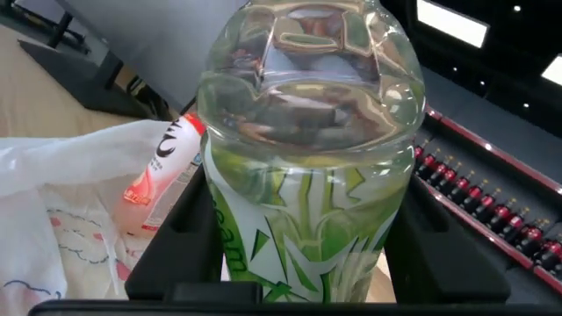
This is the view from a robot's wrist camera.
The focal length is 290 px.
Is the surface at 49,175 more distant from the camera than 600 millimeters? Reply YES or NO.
NO
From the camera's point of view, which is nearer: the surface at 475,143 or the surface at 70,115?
surface at 70,115
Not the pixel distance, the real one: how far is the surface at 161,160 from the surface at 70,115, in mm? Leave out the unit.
303
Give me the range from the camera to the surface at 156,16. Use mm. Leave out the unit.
651
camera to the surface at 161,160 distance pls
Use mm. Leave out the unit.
344
